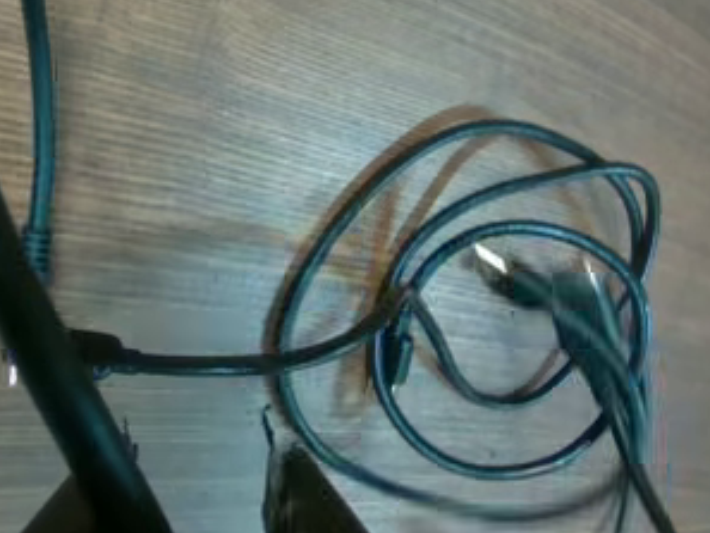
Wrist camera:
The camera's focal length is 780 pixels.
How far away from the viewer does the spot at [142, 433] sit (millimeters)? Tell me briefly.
Relative to the camera, the spot at [142, 433] sits at a depth of 259 mm.

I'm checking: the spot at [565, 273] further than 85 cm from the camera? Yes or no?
No.

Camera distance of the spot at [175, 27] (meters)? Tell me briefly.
The spot at [175, 27] has a depth from the camera of 0.23 m.

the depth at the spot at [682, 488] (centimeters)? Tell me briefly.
From the viewpoint of this photo, the spot at [682, 488] is 53 cm away.

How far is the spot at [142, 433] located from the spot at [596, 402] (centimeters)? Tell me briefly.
Measured in 3D, the distance from the spot at [142, 433] to the spot at [596, 402] is 27 cm.

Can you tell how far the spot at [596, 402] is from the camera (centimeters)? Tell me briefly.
The spot at [596, 402] lies at roughly 44 cm from the camera.

